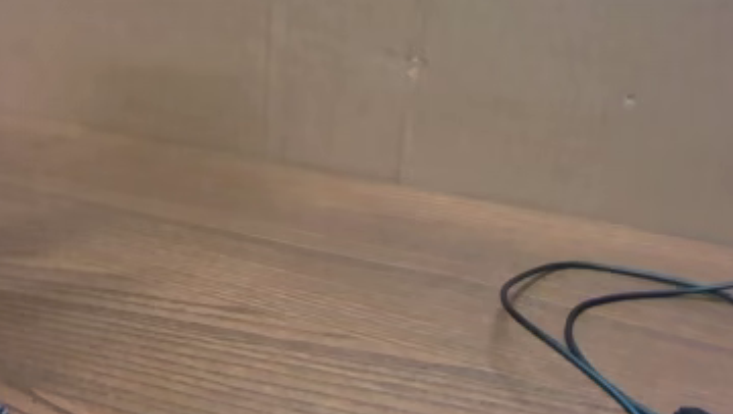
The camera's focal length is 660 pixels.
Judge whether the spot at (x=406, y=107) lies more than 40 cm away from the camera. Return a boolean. true
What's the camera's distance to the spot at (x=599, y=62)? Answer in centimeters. roughly 56.9 cm
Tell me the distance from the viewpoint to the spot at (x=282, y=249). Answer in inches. roughly 20.7 in
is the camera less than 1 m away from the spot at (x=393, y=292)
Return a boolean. true
